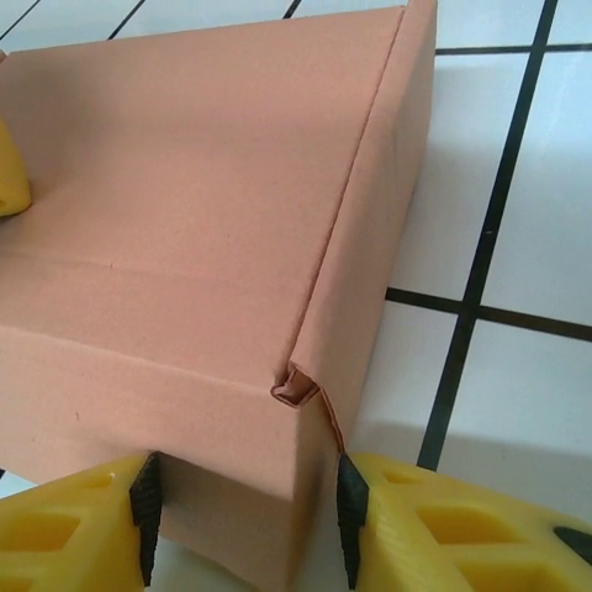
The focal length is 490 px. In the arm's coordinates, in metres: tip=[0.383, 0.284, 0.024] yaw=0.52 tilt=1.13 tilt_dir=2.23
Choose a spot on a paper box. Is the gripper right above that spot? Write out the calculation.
Paper box: pixel (183, 295)
Spot straight below the gripper: (249, 481)
Offset right in the image ≈ -0.004 m
Offset up in the image ≈ 0.025 m
Image right, in the arm's axes = (cos(yaw), sin(yaw)) = (cos(0.52), sin(0.52)) = (0.868, 0.497)
Image up, in the arm's axes = (-sin(yaw), cos(yaw)) = (-0.497, 0.868)
Move = offset right * image right + offset up * image up = -0.004 * (0.868, 0.497) + 0.025 * (-0.497, 0.868) = (-0.016, 0.020) m
Target = tip + move = (0.383, 0.284) + (-0.016, 0.020) = (0.367, 0.304) m
Length of the move = sqrt((-0.016)^2 + 0.020^2) = 0.026 m
Lined up (within 0.02 m)? 0.026 >= 0.02, so no
